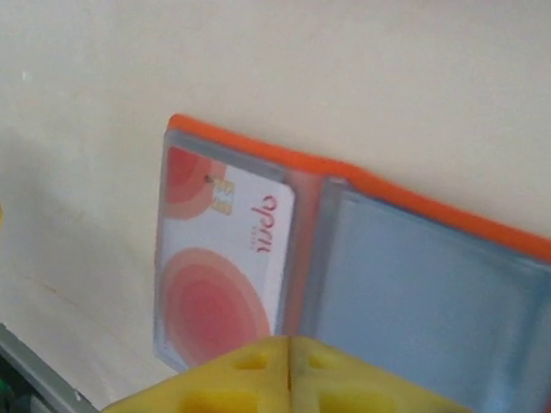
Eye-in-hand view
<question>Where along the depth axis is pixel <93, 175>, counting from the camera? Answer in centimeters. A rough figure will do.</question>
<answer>22 cm</answer>
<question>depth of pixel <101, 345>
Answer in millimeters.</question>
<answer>251 mm</answer>
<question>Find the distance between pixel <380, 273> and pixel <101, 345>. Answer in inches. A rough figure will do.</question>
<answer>7 in</answer>
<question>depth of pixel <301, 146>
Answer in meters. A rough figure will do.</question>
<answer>0.15 m</answer>
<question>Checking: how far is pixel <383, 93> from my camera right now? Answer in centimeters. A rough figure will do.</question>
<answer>13 cm</answer>
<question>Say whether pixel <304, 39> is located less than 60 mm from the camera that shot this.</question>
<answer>No</answer>
